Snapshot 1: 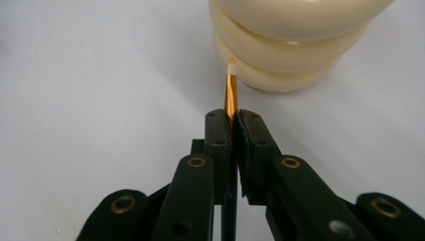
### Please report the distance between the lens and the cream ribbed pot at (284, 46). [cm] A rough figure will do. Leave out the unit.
12

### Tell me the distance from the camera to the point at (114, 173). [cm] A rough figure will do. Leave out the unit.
18

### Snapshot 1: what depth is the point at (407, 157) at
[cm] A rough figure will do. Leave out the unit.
16

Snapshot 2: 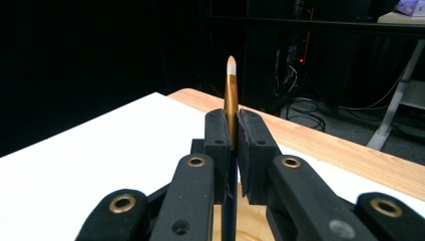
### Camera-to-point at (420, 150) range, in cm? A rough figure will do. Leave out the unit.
128

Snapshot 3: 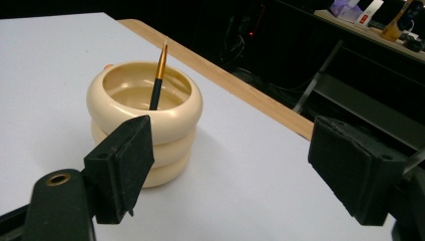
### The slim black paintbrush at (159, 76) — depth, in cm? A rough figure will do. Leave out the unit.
22

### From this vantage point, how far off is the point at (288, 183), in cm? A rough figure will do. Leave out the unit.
28

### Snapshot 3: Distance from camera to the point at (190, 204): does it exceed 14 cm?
yes

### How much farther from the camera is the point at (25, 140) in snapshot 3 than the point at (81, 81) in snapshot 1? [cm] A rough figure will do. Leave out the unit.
3

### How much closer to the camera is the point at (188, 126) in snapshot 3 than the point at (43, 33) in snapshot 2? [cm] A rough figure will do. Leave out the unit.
63

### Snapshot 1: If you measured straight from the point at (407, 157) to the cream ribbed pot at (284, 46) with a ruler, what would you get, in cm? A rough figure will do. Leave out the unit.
13

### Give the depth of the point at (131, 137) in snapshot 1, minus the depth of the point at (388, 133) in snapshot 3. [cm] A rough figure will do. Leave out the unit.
-120

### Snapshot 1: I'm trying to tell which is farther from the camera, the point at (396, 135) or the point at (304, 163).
point at (396, 135)

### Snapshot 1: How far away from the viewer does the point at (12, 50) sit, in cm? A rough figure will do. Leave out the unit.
22

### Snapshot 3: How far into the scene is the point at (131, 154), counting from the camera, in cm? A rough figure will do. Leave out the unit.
8

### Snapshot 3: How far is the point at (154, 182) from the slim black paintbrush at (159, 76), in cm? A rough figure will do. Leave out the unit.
11

